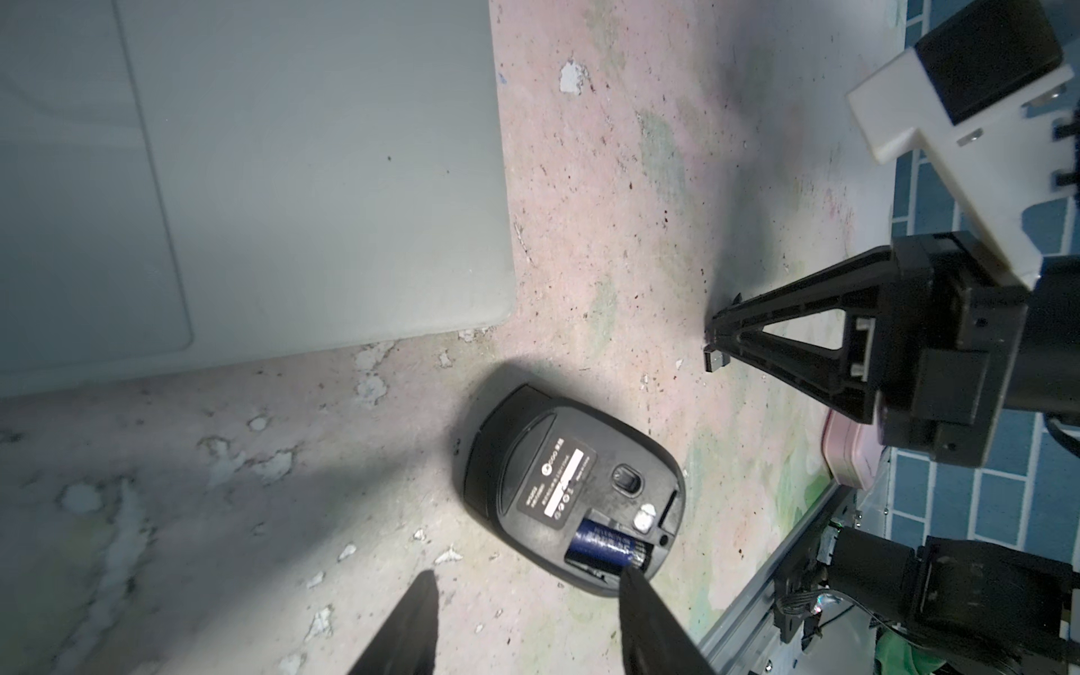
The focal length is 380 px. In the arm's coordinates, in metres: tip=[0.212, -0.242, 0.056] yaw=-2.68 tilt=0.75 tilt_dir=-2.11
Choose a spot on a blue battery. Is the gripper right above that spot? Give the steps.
Blue battery: pixel (602, 547)
Where the gripper would land: (450, 510)
Error right in the image ~ 0.042 m
Error up in the image ~ -0.013 m
Image right, in the arm's axes = (cos(yaw), sin(yaw)) = (cos(-2.68), sin(-2.68)) = (-0.895, -0.445)
Image up, in the arm's axes = (-sin(yaw), cos(yaw)) = (0.445, -0.895)
Move = error right * image right + error up * image up = 0.042 * (-0.895, -0.445) + (-0.013) * (0.445, -0.895) = (-0.043, -0.007) m
Target = tip + move = (0.212, -0.242) + (-0.043, -0.007) = (0.169, -0.249) m
Distance to move = sqrt((-0.043)**2 + (-0.007)**2) = 0.044 m
Lined up (within 0.02 m)? 0.044 >= 0.02, so no
